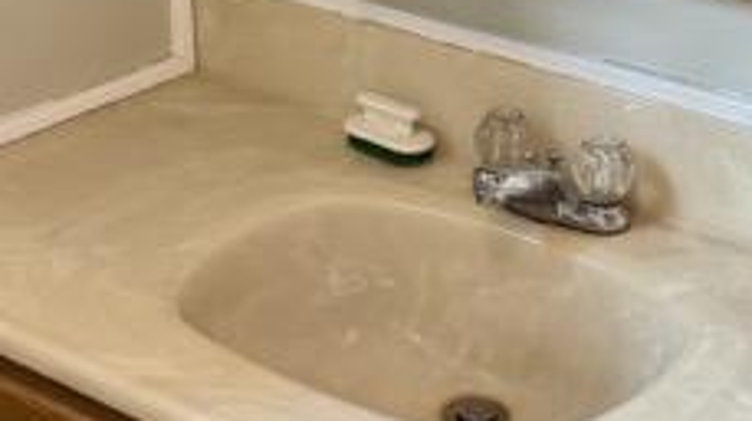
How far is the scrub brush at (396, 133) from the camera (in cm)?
137.7
